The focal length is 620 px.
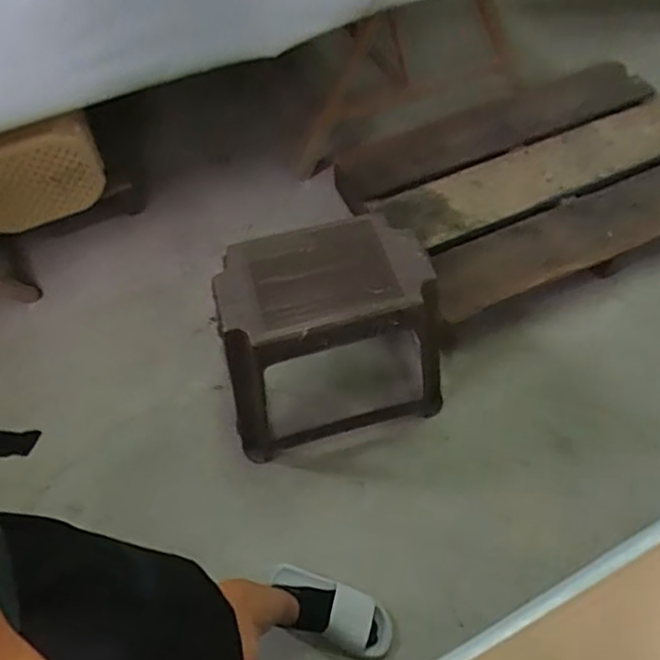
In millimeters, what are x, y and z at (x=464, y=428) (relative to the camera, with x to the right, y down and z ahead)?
(303, 222, 1385)

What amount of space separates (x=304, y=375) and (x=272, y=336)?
0.415 metres

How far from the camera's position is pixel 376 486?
1.314 meters

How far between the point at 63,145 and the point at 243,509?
0.986 metres

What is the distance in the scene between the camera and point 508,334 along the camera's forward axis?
4.900ft

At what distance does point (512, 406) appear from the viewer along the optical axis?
143.0 cm

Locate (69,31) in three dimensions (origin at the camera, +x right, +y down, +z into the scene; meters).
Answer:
(-0.497, -0.570, 1.180)

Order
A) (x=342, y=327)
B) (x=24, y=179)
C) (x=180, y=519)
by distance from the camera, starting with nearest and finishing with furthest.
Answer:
(x=342, y=327) → (x=180, y=519) → (x=24, y=179)

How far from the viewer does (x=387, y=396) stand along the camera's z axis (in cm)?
138.5

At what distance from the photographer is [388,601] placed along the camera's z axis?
1.253 metres

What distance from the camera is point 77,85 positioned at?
1278 mm

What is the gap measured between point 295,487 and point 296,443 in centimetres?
9.4

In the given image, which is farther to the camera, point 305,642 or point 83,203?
point 83,203

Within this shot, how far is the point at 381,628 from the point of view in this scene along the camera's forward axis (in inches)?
46.41

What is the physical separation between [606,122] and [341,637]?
1.614 metres

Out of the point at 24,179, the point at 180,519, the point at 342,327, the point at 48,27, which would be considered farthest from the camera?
the point at 24,179

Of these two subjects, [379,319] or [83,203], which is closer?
[379,319]

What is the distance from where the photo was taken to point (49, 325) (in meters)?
1.823

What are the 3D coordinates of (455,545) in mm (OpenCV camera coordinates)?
(255, 438, 1249)

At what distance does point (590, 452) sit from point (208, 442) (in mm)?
873

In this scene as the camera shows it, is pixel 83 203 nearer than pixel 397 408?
No

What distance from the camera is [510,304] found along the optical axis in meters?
1.521

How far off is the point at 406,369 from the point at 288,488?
407 millimetres
